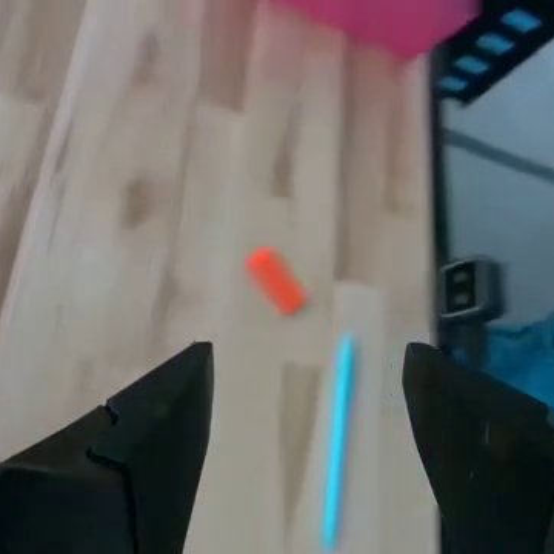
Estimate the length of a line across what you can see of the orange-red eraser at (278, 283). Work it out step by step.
Real size ≈ 5.5 cm
Opposite edges: (254, 249), (297, 311)
Size in pixels = √((297 - 254)² + (311 - 249)²) = 75 px
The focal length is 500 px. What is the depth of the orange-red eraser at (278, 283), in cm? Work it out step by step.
Depth = focal length × real size / size in pixels = 500 × 5.5 / 75 = 36.7 cm
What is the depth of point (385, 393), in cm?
38.1
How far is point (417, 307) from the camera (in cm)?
41.6
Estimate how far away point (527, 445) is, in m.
0.07
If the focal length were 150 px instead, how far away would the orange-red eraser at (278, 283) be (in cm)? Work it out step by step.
Depth = focal length × real size / size in pixels = 150 × 5.5 / 75 = 11.0 cm
